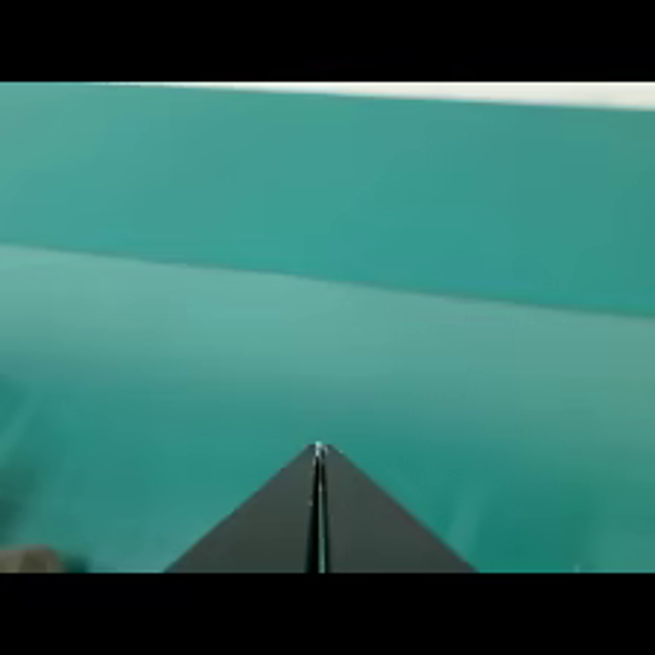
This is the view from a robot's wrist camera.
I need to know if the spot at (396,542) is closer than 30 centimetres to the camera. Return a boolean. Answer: True
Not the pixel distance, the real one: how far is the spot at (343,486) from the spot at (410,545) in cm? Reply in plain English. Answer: The estimated distance from the spot at (410,545) to the spot at (343,486) is 3.0 centimetres.
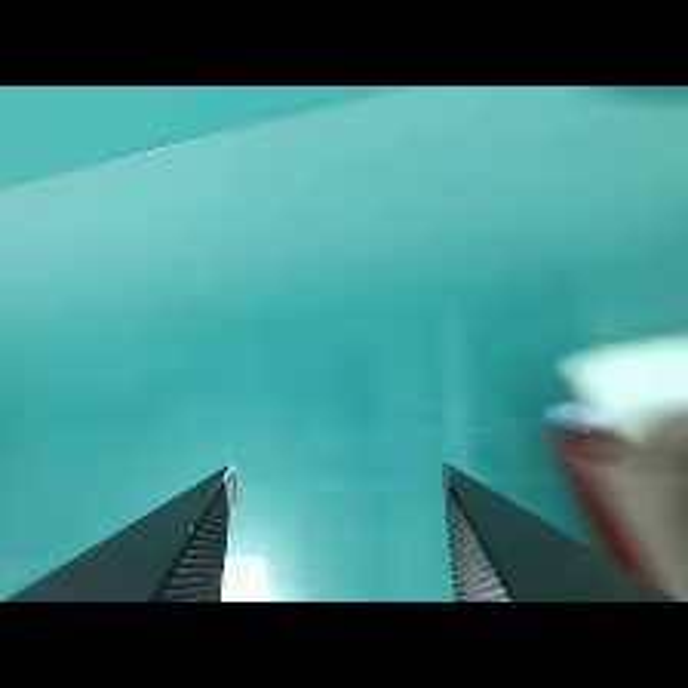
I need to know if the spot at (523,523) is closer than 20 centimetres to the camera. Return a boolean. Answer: True
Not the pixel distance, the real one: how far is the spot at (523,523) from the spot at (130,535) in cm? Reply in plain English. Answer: The estimated distance from the spot at (130,535) to the spot at (523,523) is 7.3 centimetres.
